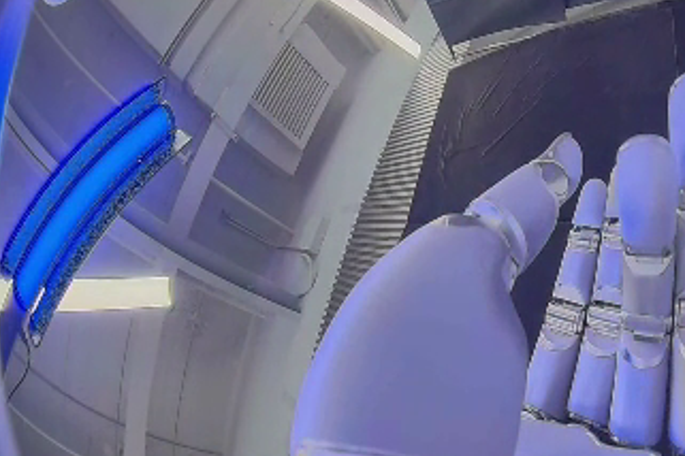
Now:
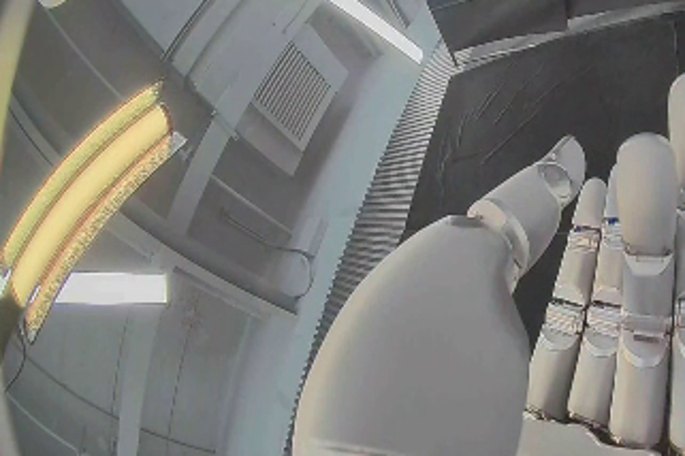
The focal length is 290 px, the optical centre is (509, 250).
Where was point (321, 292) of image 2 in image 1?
[324, 290]
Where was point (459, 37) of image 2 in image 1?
[457, 30]
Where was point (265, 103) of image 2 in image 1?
[264, 103]
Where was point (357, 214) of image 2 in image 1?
[359, 210]
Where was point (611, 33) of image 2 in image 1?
[609, 22]
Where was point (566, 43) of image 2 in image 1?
[564, 33]
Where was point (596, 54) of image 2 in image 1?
[594, 43]
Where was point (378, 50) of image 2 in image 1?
[376, 46]
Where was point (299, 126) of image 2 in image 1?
[299, 125]
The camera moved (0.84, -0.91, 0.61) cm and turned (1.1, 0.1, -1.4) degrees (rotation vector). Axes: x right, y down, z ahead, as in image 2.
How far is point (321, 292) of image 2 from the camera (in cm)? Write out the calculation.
Match in image 1: (324, 290)
Lens distortion: too large to triangulate
Depth by eye: about 125.7 cm
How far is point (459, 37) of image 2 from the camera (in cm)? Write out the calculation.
Match in image 1: (457, 30)
Lens distortion: too large to triangulate
Depth by eye: about 127.6 cm
